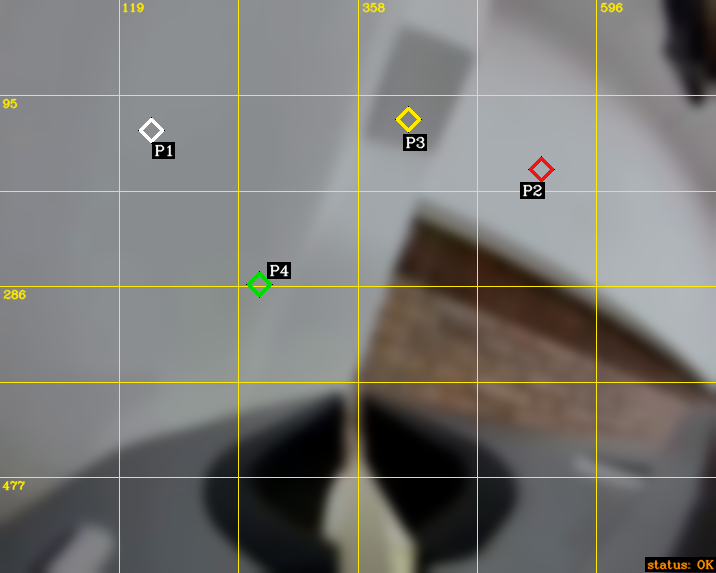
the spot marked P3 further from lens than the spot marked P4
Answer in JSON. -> {"estimate": true}
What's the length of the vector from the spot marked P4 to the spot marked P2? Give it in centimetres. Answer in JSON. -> {"estimate_cm": 74.5}
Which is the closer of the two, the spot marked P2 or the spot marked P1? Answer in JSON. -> {"estimate": "spot marked P1"}
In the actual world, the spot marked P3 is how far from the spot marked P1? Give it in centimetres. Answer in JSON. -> {"estimate_cm": 47.0}
